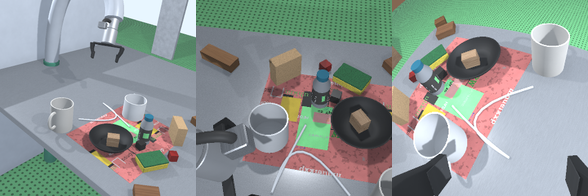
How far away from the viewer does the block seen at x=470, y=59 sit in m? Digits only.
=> 0.400
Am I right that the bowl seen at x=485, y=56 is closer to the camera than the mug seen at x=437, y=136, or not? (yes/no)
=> No
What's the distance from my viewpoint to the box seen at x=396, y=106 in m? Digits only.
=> 0.376
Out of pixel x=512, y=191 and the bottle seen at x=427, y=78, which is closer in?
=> pixel x=512, y=191
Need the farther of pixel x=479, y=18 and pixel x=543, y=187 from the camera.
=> pixel x=479, y=18
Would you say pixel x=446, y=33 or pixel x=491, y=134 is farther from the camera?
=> pixel x=446, y=33
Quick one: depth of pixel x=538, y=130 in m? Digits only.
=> 0.302
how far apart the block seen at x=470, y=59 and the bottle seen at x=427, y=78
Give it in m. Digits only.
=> 0.119
